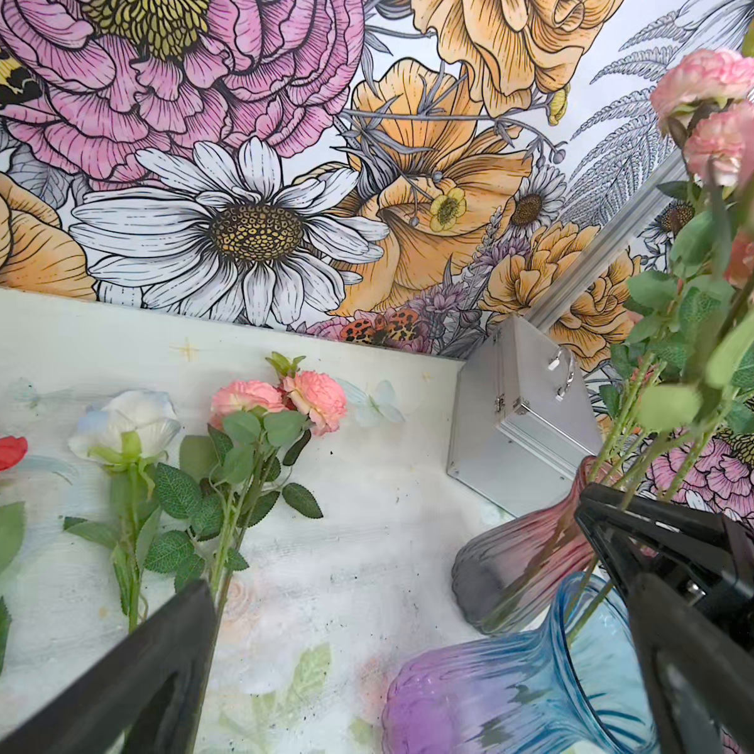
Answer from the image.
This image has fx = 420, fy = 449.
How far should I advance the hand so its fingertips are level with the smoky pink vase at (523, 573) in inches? 9.7
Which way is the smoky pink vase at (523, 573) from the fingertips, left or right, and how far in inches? right 4.0
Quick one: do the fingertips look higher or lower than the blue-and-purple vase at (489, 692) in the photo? higher
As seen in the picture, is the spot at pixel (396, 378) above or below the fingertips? above
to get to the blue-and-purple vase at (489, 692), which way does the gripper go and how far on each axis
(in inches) right 1.7; down 9.5; forward 4.2
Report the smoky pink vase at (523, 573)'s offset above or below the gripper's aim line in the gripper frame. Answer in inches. down 11.8
